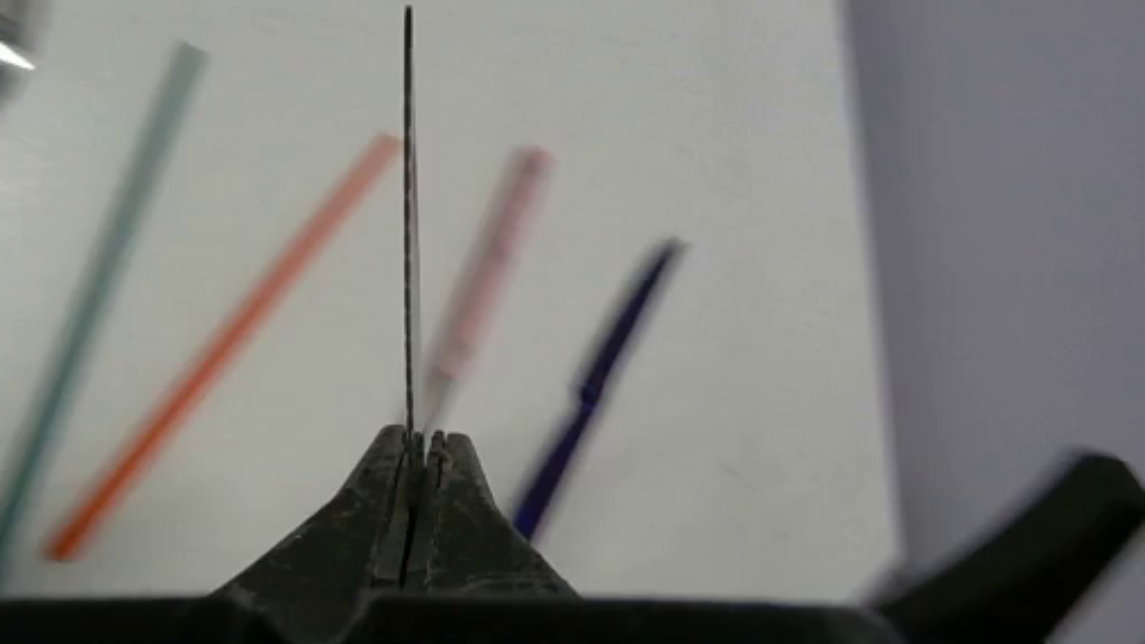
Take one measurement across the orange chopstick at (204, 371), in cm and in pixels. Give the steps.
Actual span ~ 18.8 cm
Endpoints: (55, 556), (393, 138)
Span in the image = sqrt((393 - 55)**2 + (556 - 138)**2) = 538 px
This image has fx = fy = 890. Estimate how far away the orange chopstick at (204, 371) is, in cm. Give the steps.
Distance from the camera = focal length * actual span / span in the image = 890 * 18.8 / 538 = 31.1 cm
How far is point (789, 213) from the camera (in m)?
0.549
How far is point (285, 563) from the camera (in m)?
0.088
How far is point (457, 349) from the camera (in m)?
0.359
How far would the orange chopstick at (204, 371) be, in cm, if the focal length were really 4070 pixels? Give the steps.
Distance from the camera = focal length * actual span / span in the image = 4070 * 18.8 / 538 = 142.2 cm
